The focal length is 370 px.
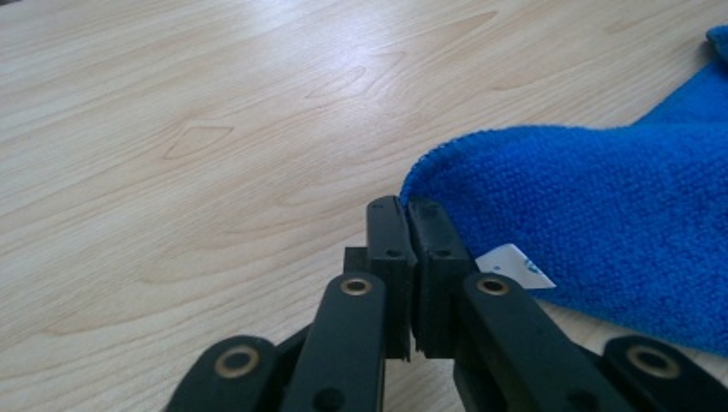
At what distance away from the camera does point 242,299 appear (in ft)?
0.401

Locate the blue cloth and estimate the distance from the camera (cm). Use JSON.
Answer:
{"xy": [603, 225], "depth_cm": 12.7}

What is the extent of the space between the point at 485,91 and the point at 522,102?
0.060ft

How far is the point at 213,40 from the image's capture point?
208mm

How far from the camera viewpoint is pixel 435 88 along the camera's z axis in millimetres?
183

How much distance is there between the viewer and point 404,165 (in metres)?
0.155

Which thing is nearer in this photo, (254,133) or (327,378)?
(327,378)

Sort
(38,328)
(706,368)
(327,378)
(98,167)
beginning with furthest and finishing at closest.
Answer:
(98,167), (38,328), (706,368), (327,378)

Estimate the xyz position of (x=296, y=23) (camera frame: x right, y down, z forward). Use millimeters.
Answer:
(-40, -107, 218)

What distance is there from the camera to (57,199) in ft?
0.478

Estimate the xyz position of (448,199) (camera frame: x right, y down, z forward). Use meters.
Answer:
(0.026, -0.002, 0.117)

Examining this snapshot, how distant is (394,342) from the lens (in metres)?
0.079

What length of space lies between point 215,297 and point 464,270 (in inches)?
3.36

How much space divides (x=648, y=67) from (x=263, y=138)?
19.8 centimetres

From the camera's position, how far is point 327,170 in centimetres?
15.4

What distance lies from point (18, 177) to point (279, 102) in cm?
11.2

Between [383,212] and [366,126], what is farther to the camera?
[366,126]

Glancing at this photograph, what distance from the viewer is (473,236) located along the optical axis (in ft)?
0.387
